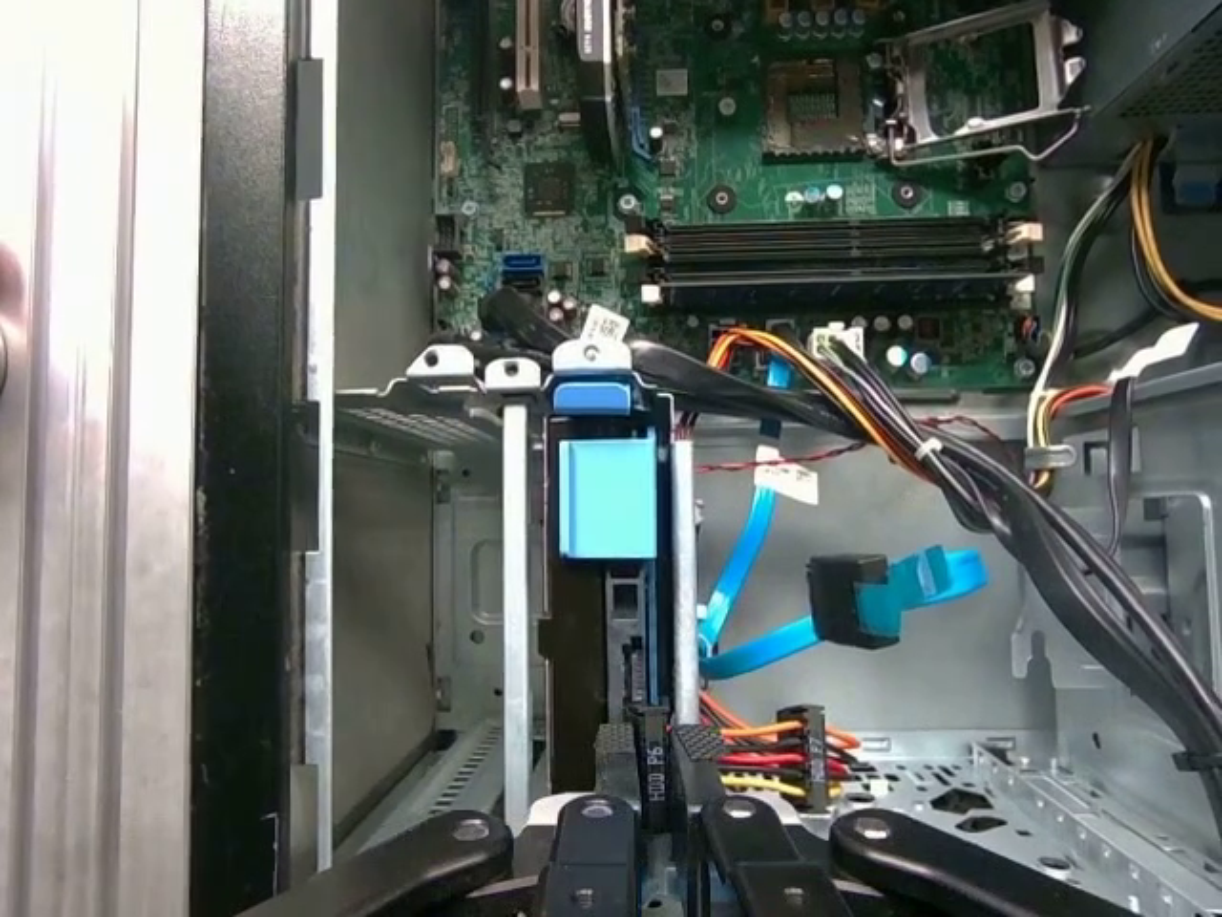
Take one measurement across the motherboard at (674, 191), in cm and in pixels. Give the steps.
True span ≈ 24.5 cm
Edges: (435, 187), (1034, 197)
Span in the image = √((1034 - 435)² + (197 - 187)²) = 599 px
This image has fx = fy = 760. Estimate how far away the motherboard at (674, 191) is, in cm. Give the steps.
Distance from the camera = focal length × true span / span in the image = 760 × 24.5 / 599 = 31.1 cm
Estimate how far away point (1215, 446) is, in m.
0.207
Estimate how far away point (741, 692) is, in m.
0.316
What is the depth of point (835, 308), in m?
0.297
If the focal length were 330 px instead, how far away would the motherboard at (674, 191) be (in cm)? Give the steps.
Distance from the camera = focal length × true span / span in the image = 330 × 24.5 / 599 = 13.5 cm
